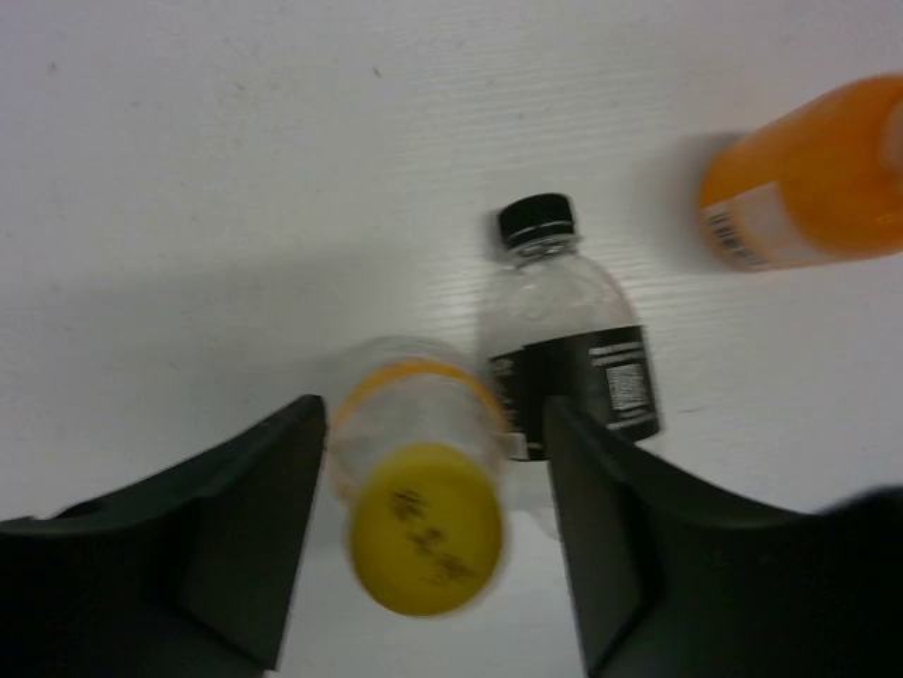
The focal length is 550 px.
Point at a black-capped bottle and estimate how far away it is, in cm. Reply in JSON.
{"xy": [572, 341], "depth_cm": 19.4}
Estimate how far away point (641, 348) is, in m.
0.202
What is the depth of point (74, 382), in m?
0.228
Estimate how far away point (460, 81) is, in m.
0.237
